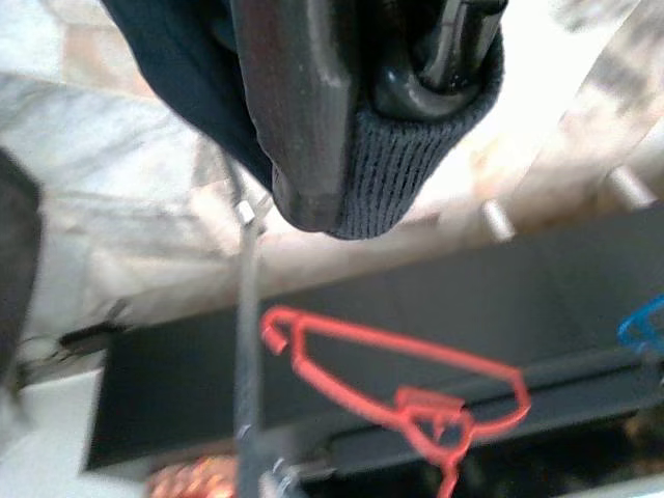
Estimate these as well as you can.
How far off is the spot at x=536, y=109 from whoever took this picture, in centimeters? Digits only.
101.2
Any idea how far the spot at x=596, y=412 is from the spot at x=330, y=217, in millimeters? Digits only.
1081
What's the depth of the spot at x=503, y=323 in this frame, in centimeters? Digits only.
92.2
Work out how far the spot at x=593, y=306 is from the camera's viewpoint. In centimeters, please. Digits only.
91.0
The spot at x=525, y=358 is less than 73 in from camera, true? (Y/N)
Y
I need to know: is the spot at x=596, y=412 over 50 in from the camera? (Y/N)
N
